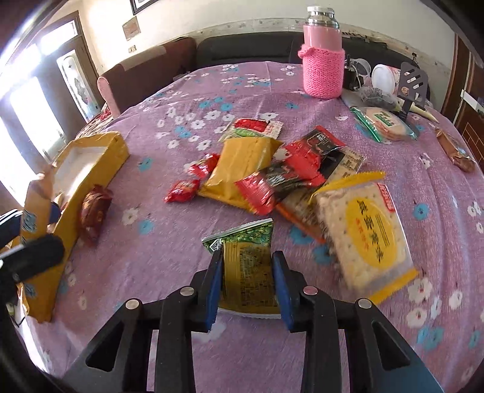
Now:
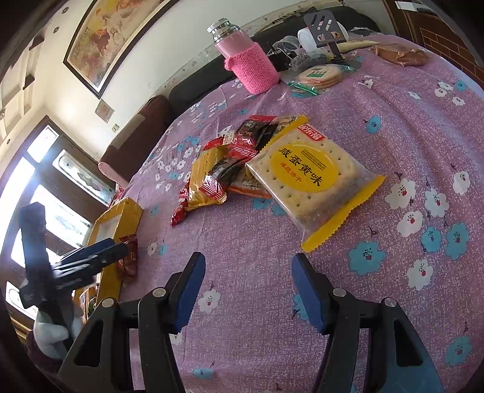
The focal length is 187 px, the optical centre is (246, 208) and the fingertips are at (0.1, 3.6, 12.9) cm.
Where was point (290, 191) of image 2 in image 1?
[355, 255]
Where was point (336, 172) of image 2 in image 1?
[394, 254]
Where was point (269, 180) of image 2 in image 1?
[339, 232]
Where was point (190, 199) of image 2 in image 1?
[208, 184]
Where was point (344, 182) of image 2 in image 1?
[396, 267]
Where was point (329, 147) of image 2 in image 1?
[395, 223]
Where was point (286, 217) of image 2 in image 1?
[326, 269]
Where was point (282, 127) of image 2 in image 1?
[348, 162]
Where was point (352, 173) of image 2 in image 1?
[403, 260]
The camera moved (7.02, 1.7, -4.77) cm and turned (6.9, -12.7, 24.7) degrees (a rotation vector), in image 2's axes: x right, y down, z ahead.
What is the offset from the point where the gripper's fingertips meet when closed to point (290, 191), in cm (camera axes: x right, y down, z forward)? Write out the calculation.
In image 1: (355, 255)
Lens distortion: too large to triangulate
Estimated depth ~ 13.1 cm
Right of the camera = (x - centre x) * depth / focal length = (290 - 246) * 13.1 / 187 = 3.1 cm
Down from the camera = (y - centre y) * depth / focal length = (191 - 208) * 13.1 / 187 = -1.2 cm
From the fingertips = (right, down, depth) - fingertips = (3.1, -1.2, 13.1) - (0.1, 3.6, 12.9) = (3.0, -4.8, 0.2) cm
If I closed now, would that point be between the fingertips? no
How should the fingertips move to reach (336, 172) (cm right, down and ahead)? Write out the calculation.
In image 1: (394, 254)
Lens distortion: too large to triangulate
Estimated depth ~ 12.2 cm
Right of the camera ~ 6.4 cm
Down from the camera ~ -2.6 cm
From the fingertips = (right, down, depth) - fingertips = (6.4, -2.6, 12.2) - (0.1, 3.6, 12.9) = (6.3, -6.2, -0.7) cm
If I closed now, would that point be between the fingertips? no
